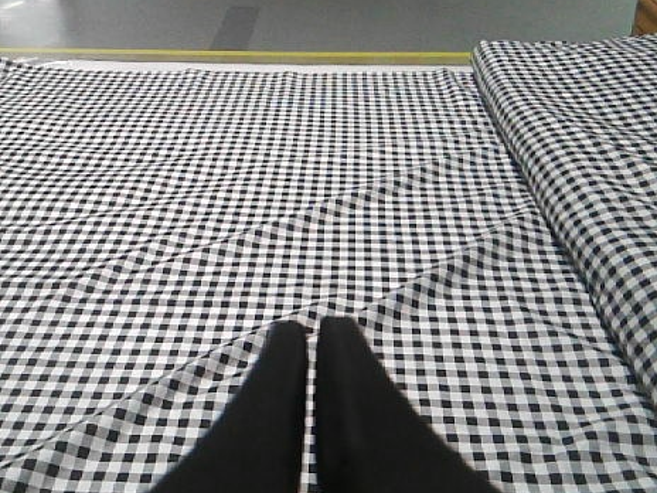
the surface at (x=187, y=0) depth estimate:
380.1 cm
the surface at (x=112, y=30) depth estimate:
342.7 cm
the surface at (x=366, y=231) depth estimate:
94.5 cm
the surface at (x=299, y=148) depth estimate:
116.0 cm
